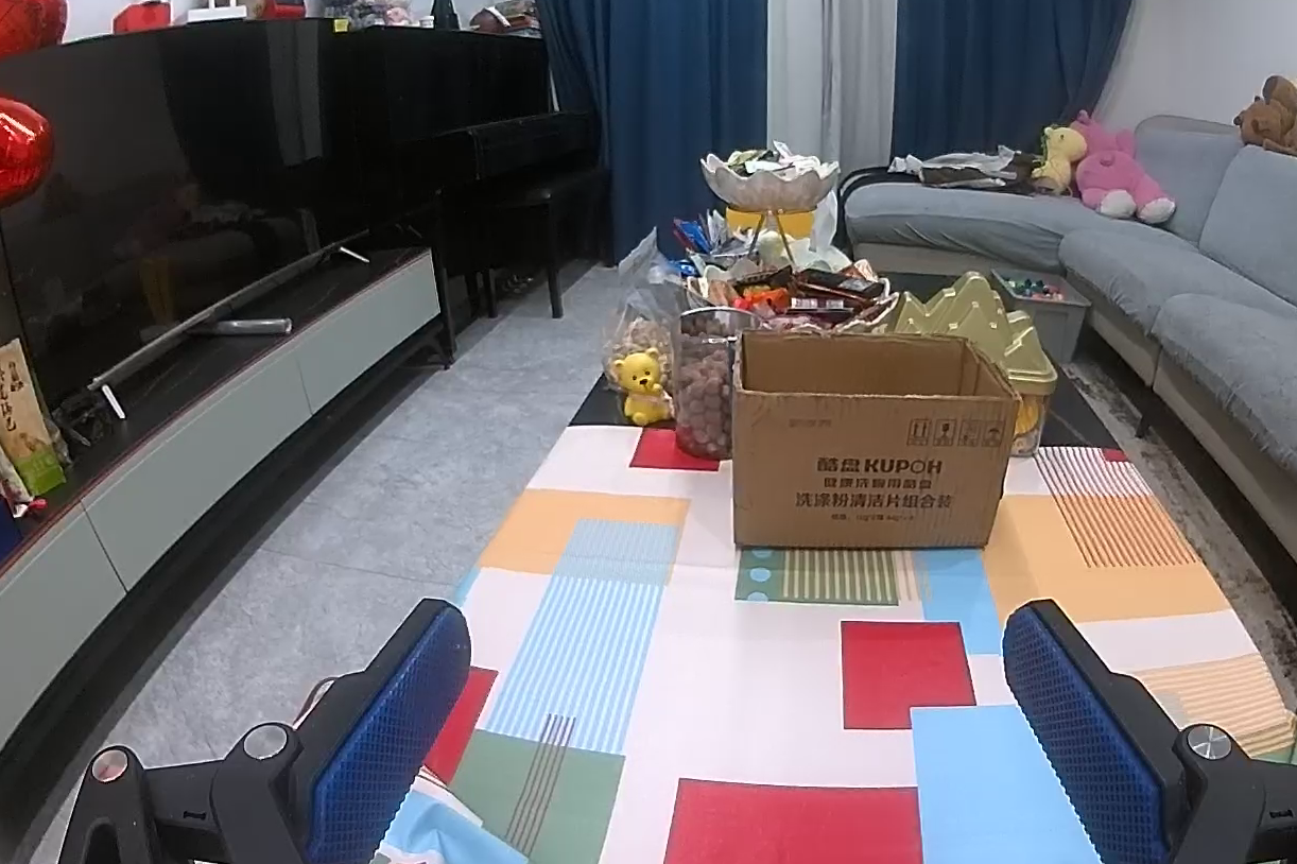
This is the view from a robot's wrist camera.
Any idea how wide the open brown cardboard box is? (in cm) Return JSON.
=> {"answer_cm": 23.3}
Out of the small yellow bear and the colourful checked cloth, which is closer in? Return JSON.
=> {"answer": "colourful checked cloth"}
What's the depth of the open brown cardboard box in this frame? (in cm) Return JSON.
=> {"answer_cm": 51.9}
Is it the white footed bowl or the gold mountain-lid tin that's farther from the camera? Return JSON.
=> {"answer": "white footed bowl"}
